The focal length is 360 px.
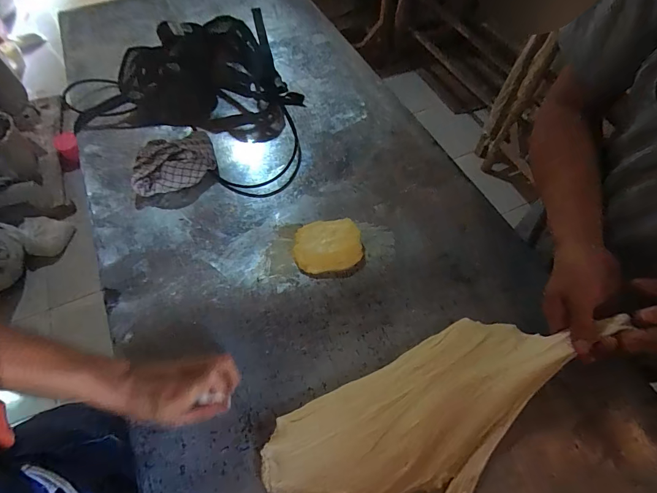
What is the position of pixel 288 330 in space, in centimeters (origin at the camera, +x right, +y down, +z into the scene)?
(-5.6, 11.8, 50.2)

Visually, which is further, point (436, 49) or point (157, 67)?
point (436, 49)

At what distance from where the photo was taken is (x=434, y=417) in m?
0.424

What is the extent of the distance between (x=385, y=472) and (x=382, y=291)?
232 millimetres

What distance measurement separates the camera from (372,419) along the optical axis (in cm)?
42.1

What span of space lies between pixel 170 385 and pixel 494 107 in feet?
6.233

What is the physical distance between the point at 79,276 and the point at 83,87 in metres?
1.219

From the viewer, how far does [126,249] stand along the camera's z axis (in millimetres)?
571

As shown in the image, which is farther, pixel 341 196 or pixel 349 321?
pixel 341 196

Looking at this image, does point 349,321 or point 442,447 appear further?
point 349,321

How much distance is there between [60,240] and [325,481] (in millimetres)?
1830

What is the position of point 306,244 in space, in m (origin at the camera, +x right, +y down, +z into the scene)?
(-0.035, -0.002, 0.561)

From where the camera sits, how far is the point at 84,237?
5.627 feet

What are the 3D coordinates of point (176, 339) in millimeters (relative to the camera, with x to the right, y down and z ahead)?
(-209, 128, 490)

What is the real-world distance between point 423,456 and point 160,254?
0.471 m

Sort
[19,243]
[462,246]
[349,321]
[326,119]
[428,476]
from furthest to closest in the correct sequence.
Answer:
[19,243]
[326,119]
[462,246]
[349,321]
[428,476]

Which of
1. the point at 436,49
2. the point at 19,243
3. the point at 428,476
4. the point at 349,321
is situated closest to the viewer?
the point at 428,476

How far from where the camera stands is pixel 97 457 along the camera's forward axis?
0.423m

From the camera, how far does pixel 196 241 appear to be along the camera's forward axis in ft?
1.917

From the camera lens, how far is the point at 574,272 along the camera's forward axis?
1.462 ft

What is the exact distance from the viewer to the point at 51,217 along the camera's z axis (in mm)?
1699

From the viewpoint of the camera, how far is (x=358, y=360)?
483mm

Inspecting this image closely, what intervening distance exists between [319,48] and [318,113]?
25.5 cm
